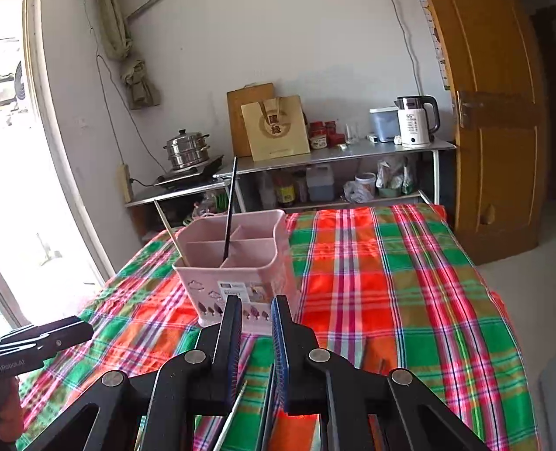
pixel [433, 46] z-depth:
46 inches.
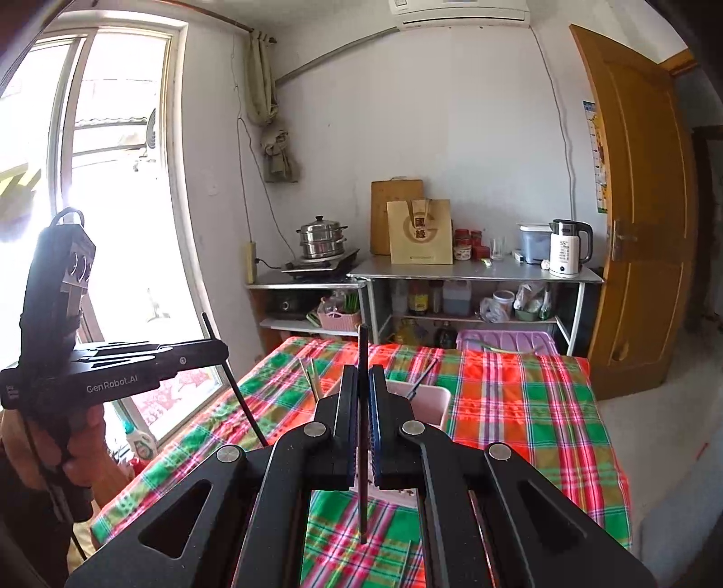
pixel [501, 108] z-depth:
44 inches.
